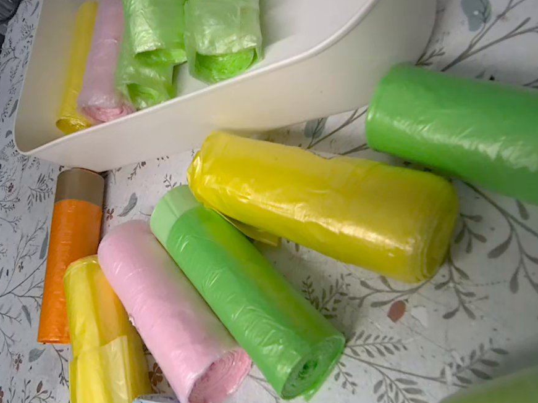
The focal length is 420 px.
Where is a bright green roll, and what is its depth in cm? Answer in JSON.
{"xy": [285, 334], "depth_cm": 20.4}
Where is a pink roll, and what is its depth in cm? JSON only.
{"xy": [202, 360], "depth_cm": 22.8}
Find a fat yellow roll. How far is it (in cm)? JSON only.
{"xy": [367, 211], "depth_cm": 19.1}
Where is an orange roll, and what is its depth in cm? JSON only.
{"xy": [75, 232], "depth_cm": 37.3}
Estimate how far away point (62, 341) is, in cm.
35.4
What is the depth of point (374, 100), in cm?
20.7
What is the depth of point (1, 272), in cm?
52.3
